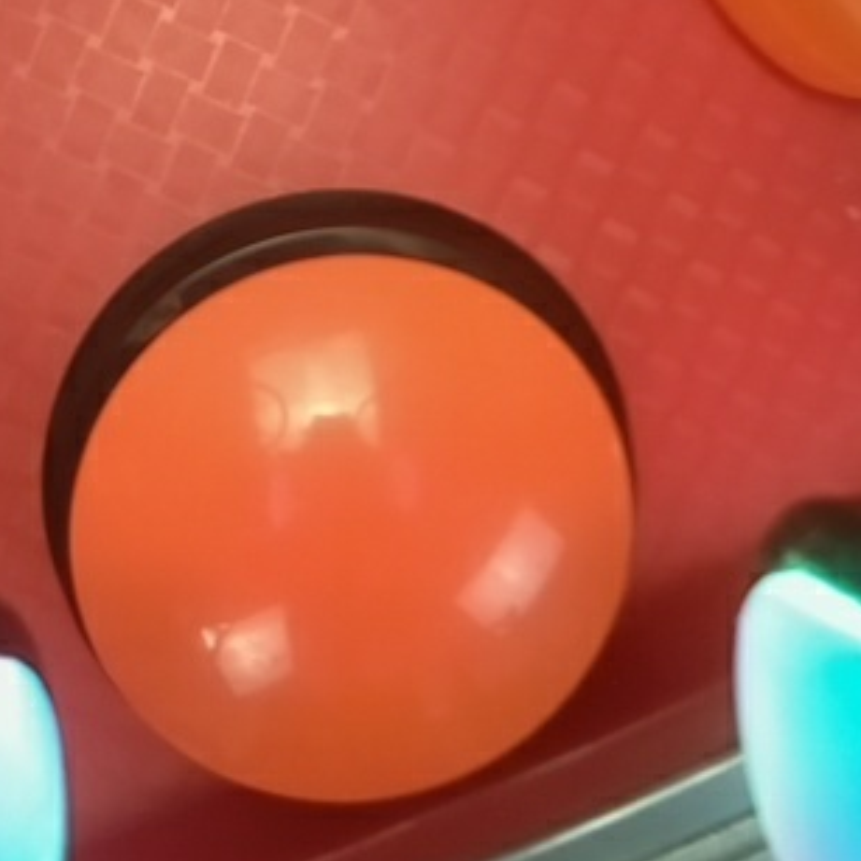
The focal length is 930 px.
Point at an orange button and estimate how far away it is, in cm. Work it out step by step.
Pixel: (349, 520)
Opposite edges: (68, 530), (632, 530)
Size in pixels = 632 - 68 = 564 px
True size ≈ 6.8 cm
Distance from the camera = focal length × true size / size in pixels = 930 × 6.8 / 564 = 11.2 cm
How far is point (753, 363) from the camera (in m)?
0.146
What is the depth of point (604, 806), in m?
0.139
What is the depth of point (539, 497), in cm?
11.2
